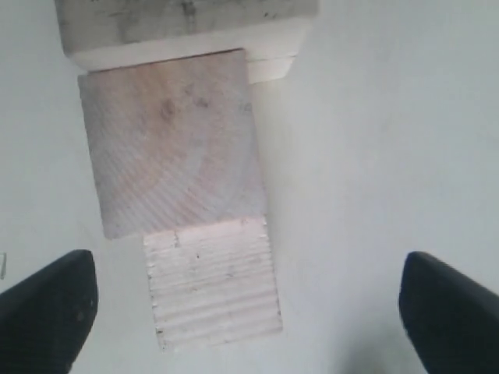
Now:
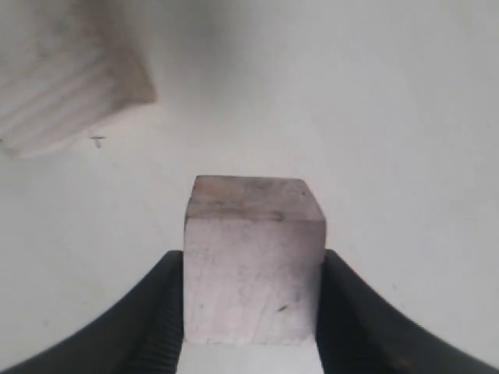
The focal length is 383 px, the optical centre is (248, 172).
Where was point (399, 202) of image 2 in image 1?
out of view
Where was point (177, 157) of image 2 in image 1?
[266, 345]
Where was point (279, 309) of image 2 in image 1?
moved
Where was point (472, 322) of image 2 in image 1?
out of view
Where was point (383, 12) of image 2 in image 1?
[476, 269]
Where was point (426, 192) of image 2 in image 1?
out of view
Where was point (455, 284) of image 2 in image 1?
out of view
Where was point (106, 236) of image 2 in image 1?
out of view
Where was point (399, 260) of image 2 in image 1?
out of view
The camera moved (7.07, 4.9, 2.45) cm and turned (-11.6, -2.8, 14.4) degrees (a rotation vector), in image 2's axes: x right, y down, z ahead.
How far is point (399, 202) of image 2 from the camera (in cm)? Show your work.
Same point in image 1: out of view, so can't triangulate
Depth ≈ 19.1 cm
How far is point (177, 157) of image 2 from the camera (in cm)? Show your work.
Same point in image 1: (266, 345)
Lens distortion: small
Corrected for the turn = (266, 345) rotated by (11.6, 2.8, -14.4) degrees = (314, 248)
Disparity in x = 314 - 177 = 137 px
Pixels from centre = 314 - 248 = 66 px
Depth = (focal length · move right - pixels from centre · move ahead) / disparity = (383 · 7.07 - 66 · 2.45) / 137 = (2707.81 - 161.7) / 137 = 2546.11 / 137 = 18.6 cm
